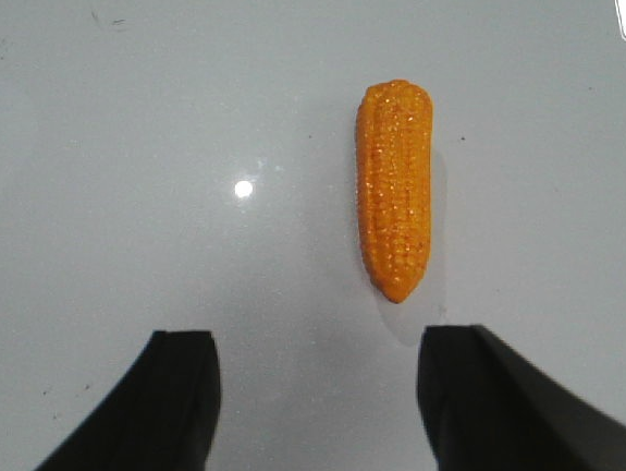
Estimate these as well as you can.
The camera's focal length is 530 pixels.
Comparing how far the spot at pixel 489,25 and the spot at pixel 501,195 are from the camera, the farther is the spot at pixel 489,25.
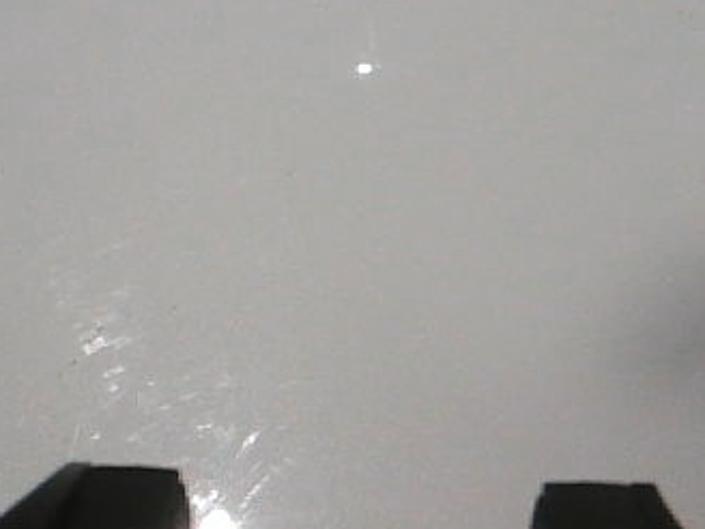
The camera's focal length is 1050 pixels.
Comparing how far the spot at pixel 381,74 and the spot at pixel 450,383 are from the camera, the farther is the spot at pixel 381,74.
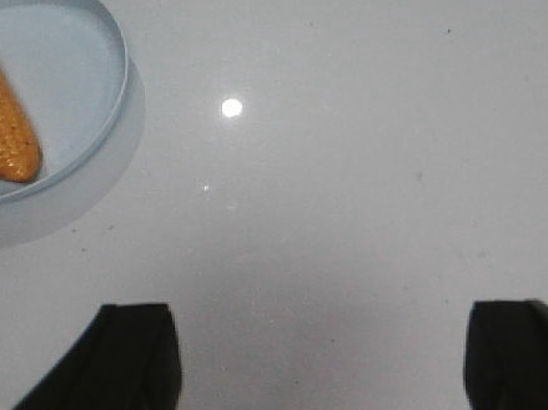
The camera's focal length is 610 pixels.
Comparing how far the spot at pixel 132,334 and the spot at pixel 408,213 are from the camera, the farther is the spot at pixel 408,213.
